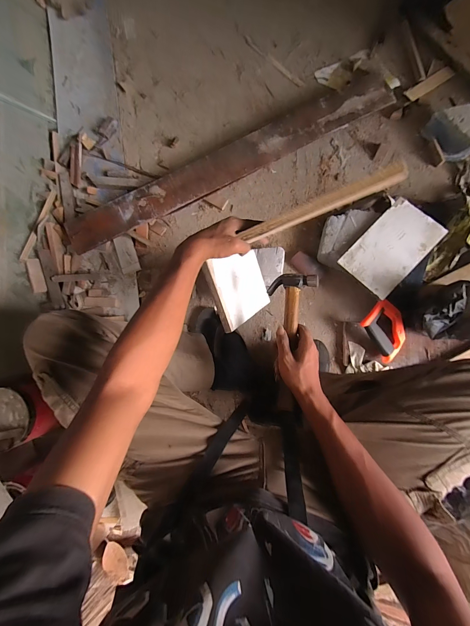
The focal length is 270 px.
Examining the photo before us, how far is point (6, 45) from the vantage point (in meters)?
0.864

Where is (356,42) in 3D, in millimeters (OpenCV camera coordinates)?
(400, -888, 873)

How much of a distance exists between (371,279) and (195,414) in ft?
1.767

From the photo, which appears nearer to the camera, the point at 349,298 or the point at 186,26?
the point at 349,298

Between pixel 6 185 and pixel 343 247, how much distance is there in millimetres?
1000

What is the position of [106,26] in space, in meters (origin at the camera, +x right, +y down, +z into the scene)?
(-0.469, -1.051, 0.974)

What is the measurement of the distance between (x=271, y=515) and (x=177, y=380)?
301 mm

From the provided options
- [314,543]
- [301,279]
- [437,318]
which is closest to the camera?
[314,543]

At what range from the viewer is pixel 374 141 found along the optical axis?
0.818 metres

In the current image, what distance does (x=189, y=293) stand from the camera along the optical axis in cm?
41.5

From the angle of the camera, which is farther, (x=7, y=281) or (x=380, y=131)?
(x=380, y=131)

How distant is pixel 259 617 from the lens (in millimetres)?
223

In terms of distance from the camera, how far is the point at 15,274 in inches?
29.58

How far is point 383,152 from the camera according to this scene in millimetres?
809

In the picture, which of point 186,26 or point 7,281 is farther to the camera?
point 186,26

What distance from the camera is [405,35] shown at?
83.5cm

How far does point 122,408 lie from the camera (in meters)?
0.299

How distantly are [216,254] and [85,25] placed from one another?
1212 millimetres

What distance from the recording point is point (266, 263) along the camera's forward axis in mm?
728

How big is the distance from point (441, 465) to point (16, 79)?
4.891 ft

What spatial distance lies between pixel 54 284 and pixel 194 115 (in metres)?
0.718

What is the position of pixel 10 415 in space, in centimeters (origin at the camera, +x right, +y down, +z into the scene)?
(-54.5, 24.9, 64.7)

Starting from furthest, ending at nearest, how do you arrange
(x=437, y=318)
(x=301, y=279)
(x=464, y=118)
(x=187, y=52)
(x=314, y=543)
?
(x=187, y=52) → (x=464, y=118) → (x=437, y=318) → (x=301, y=279) → (x=314, y=543)
